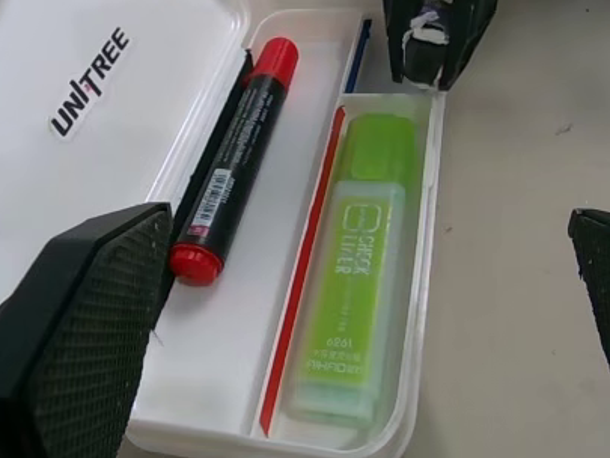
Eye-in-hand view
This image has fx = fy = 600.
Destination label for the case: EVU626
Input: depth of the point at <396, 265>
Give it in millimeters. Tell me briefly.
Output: 189 mm, roughly.
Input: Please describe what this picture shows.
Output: An open white plastic case on a pale surface holds a black marker with red ends and a green highlighter, with dark gripper parts at the edges of the view.
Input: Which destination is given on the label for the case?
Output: The label gives the destination as EVU626.
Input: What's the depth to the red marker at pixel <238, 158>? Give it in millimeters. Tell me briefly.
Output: Depth: 218 mm.
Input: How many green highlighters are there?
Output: One
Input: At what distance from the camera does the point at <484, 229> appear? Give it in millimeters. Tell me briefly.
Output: Close to 194 mm.
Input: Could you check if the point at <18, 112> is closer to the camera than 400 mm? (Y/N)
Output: Y
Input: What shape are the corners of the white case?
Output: Rounded
